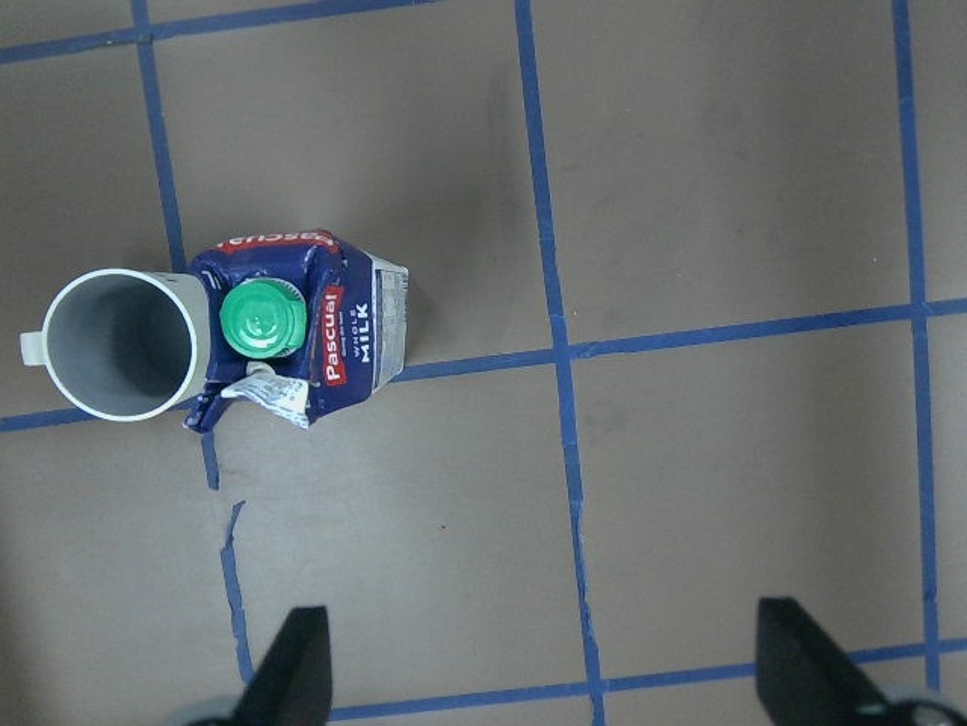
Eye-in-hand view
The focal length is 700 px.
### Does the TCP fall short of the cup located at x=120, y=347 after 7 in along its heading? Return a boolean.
true

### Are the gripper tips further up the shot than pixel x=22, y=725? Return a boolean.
True.

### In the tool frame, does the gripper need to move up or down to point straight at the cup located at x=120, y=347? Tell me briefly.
It's up.

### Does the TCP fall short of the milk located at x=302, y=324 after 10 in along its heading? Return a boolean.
false

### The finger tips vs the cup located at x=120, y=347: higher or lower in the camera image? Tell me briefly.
The finger tips are lower in the camera image.

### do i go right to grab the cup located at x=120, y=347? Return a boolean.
false

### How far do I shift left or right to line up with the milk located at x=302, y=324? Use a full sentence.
Measured left/right from the fingertips, the milk located at x=302, y=324 sits 10.0 cm left.

